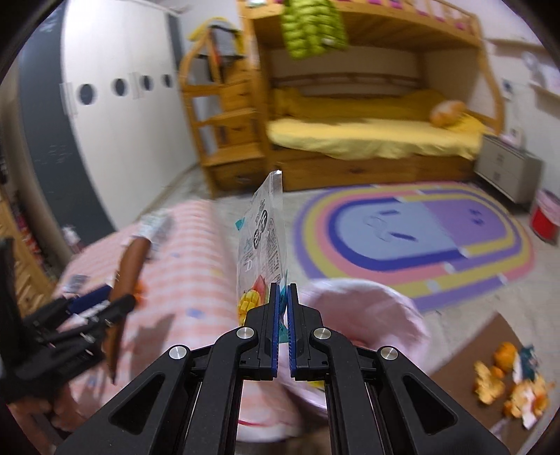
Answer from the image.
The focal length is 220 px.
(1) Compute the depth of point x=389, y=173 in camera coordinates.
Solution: 1.23 m
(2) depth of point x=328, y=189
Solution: 1.33 m
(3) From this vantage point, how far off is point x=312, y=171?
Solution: 1.28 m
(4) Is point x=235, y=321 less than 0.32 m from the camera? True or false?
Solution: true
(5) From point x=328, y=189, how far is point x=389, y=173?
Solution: 0.42 m
